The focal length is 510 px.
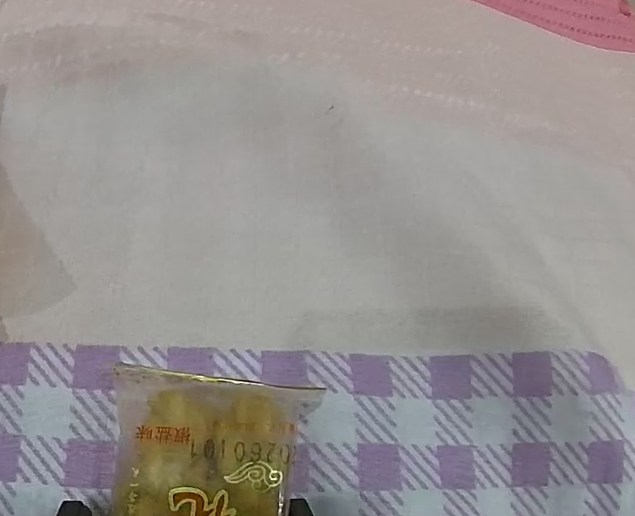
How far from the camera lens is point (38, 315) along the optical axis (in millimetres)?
127

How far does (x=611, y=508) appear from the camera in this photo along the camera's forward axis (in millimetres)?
126

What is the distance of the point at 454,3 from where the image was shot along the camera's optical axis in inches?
11.02

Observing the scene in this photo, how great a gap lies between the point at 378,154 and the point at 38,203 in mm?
118

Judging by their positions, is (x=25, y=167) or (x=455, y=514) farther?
(x=25, y=167)

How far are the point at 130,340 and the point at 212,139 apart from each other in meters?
0.08

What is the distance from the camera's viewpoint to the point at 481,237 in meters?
0.17

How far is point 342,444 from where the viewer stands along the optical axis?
12.6 cm

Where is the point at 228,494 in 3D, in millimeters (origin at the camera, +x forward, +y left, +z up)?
(97, 18, -49)

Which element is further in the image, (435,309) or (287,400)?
(435,309)

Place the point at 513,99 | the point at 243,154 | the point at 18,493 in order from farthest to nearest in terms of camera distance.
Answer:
the point at 513,99
the point at 243,154
the point at 18,493

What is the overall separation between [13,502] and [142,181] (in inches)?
4.16

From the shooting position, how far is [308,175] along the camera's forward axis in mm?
172

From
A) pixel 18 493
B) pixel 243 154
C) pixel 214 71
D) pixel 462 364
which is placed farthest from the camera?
pixel 214 71

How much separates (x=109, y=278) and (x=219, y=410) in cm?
5.5

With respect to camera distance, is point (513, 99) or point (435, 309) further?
point (513, 99)

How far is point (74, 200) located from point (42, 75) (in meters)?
0.07

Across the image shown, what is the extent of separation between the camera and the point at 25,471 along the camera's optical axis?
0.339 ft

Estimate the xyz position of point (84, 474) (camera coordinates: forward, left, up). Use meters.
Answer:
(0.107, 0.056, -0.052)

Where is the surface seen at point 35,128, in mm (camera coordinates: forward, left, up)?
(165, 99, 53)

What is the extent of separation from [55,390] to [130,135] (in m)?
0.10

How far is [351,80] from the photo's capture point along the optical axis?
207mm

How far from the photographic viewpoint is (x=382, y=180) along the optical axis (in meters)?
0.18
